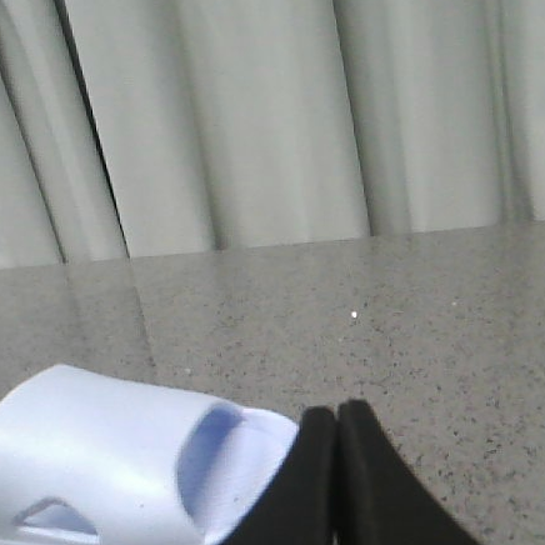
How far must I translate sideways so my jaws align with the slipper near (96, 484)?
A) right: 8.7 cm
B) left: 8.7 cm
B
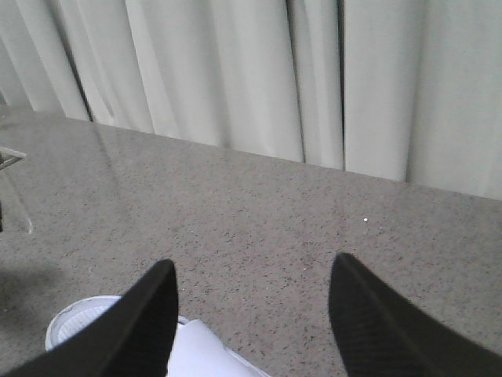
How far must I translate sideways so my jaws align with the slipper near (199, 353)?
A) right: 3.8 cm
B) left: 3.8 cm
B
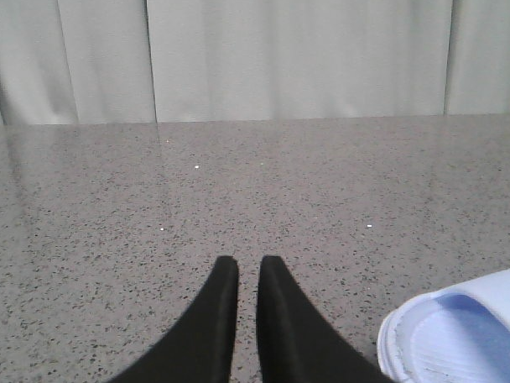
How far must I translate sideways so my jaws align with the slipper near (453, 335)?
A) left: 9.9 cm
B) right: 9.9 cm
B
